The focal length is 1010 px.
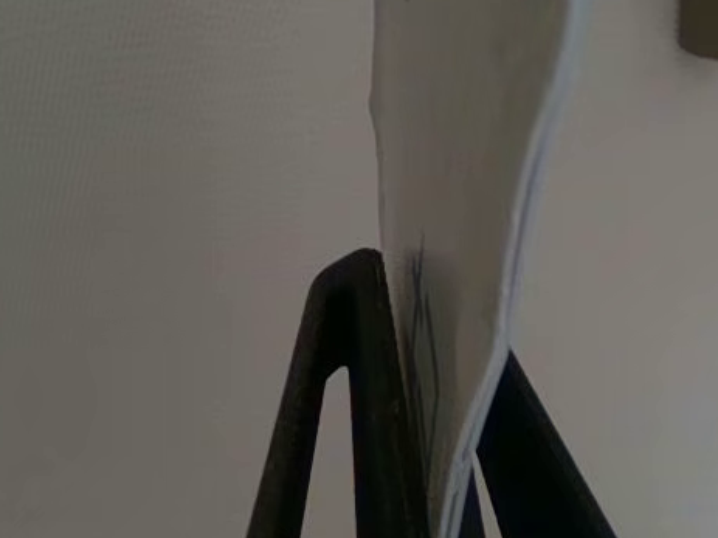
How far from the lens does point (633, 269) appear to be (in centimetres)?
33.8

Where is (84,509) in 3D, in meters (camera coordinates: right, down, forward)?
(-0.074, 0.065, 0.265)

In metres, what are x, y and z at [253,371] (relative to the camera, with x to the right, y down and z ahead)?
(-0.029, 0.028, 0.269)

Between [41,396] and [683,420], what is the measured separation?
0.916 ft

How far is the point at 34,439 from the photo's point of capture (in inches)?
9.54

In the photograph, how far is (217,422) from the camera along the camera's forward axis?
27.3 cm

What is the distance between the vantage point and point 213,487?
28.8 centimetres

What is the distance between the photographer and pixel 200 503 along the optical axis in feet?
0.949

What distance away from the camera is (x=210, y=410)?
0.269 m

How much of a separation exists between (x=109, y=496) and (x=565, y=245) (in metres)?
0.154

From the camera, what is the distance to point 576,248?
316mm

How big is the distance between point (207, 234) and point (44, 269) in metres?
0.039

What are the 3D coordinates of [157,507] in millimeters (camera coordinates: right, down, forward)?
(-57, 68, 280)

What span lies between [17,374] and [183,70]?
0.080m

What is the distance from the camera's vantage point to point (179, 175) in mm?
223

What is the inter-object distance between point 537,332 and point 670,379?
3.61 inches

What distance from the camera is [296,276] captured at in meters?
0.258

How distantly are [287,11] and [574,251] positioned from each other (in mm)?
138
